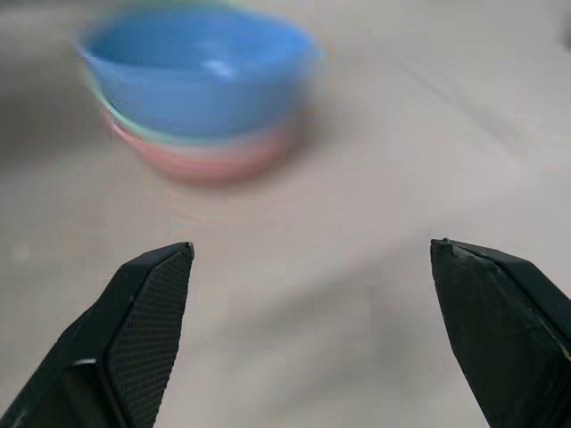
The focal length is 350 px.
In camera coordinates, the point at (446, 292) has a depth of nine centimetres.
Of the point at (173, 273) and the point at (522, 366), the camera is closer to the point at (522, 366).
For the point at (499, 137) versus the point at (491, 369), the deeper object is the point at (499, 137).
